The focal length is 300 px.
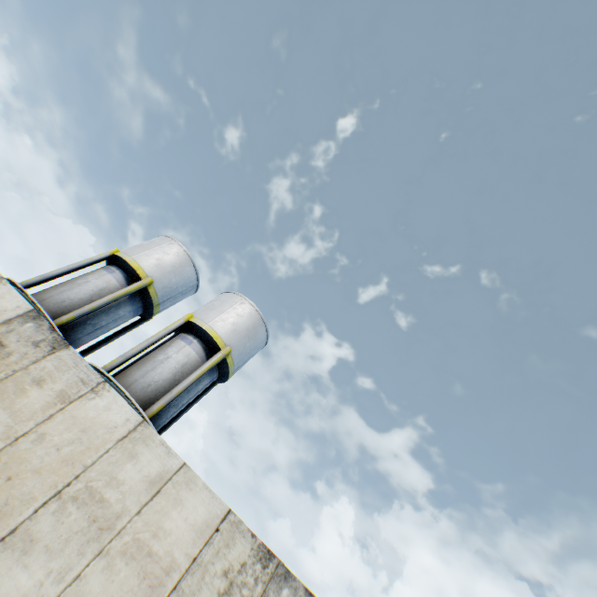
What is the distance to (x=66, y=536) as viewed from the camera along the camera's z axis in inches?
184

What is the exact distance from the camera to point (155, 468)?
5621 millimetres

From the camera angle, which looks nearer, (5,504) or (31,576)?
(31,576)

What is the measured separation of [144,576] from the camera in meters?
4.67

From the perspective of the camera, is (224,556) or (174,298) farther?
(174,298)

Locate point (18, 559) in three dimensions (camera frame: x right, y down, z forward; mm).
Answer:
(-4094, 3808, 4359)

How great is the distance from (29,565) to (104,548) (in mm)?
939

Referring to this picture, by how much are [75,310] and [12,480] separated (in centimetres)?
1079

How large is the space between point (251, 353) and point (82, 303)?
8.39 meters

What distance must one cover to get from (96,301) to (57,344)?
861cm

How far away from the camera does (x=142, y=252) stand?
1644cm

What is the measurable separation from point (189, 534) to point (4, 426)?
379cm

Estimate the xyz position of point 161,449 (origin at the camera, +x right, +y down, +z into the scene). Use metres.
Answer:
(-2.68, 2.96, 5.86)

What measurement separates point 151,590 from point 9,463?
10.2 ft

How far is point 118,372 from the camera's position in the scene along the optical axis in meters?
12.9

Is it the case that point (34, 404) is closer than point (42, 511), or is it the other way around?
point (42, 511)

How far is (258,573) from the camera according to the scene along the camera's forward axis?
516 cm

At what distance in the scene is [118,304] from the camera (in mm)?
15180

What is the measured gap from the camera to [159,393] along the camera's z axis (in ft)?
41.4

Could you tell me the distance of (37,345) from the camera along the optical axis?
6309 millimetres

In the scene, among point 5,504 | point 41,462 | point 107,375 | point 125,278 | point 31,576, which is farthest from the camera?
point 125,278

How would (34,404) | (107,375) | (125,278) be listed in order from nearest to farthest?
(34,404) < (107,375) < (125,278)

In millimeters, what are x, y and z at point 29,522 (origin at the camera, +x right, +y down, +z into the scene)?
(-4173, 3479, 4629)
